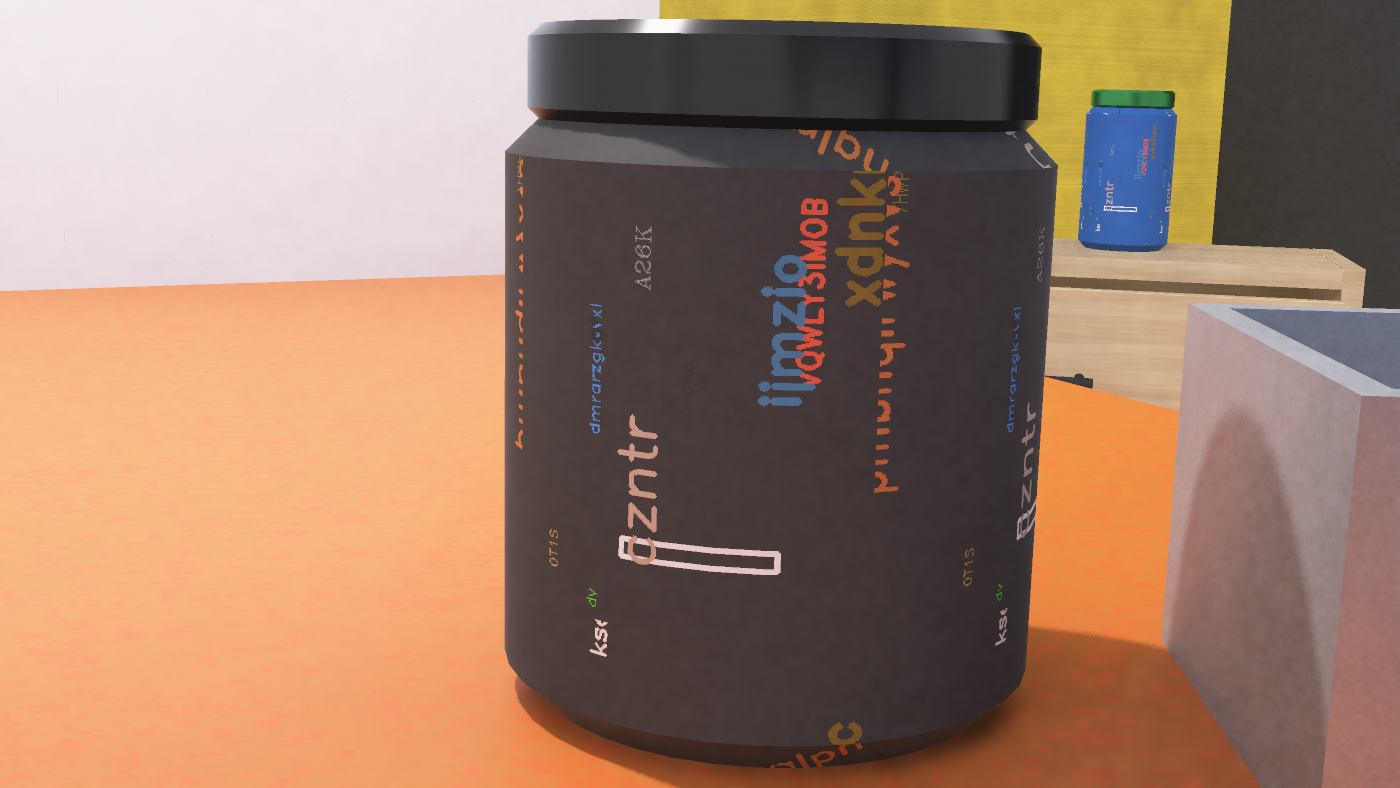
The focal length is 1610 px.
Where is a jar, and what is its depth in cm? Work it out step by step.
Position in the image: (774, 382)
Endpoints: (770, 767), (783, 20)
Size in the image = √((783 − 770)² + (767 − 20)²) = 747 px
True size ≈ 10.8 cm
Depth = focal length × true size / size in the image = 1610 × 10.8 / 747 = 23.3 cm
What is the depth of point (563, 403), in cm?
24.0
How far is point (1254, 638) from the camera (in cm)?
24.5
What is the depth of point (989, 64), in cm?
23.2
